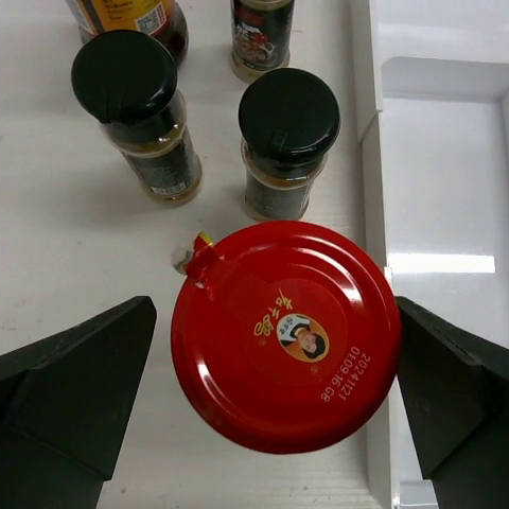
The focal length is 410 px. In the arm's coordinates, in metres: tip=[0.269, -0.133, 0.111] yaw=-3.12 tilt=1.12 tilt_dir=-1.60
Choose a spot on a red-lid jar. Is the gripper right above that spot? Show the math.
Red-lid jar: at (287, 339)
Going straight down, the gripper lands at: (268, 306)
Gap right in the image ≈ 0.003 m
Gap up in the image ≈ -0.013 m
Image right, in the arm's axes = (cos(yaw), sin(yaw)) = (cos(-3.12), sin(-3.12)) = (-1.000, -0.022)
Image up, in the arm's axes = (-sin(yaw), cos(yaw)) = (0.022, -1.000)
Move = gap right × image right + gap up × image up = 0.003 × (-1.000, -0.022) + (-0.013) × (0.022, -1.000) = (-0.003, 0.013) m
New position = tip + move = (0.269, -0.133) + (-0.003, 0.013) = (0.266, -0.120) m
Length of the move = √((-0.003)² + 0.013²) = 0.013 m
Lined up (within 0.02 m)? 0.013 < 0.02, so yes
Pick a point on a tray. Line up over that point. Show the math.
Tray: at (449, 80)
Going straight down, the gripper lands at: (268, 306)
Gap right in the image ≈ 0.121 m
Gap up in the image ≈ 0.155 m
Image right, in the arm's axes = (cos(yaw), sin(yaw)) = (cos(-3.12), sin(-3.12)) = (-1.000, -0.022)
Image up, in the arm's axes = (-sin(yaw), cos(yaw)) = (0.022, -1.000)
Move = gap right × image right + gap up × image up = 0.121 × (-1.000, -0.022) + 0.155 × (0.022, -1.000) = (-0.118, -0.158) m
New position = tip + move = (0.269, -0.133) + (-0.118, -0.158) = (0.151, -0.291) m
Length of the move = √((-0.118)² + (-0.158)²) = 0.197 m
Lined up to begin with (within 0.02 m)? 0.197 ≥ 0.02, so no
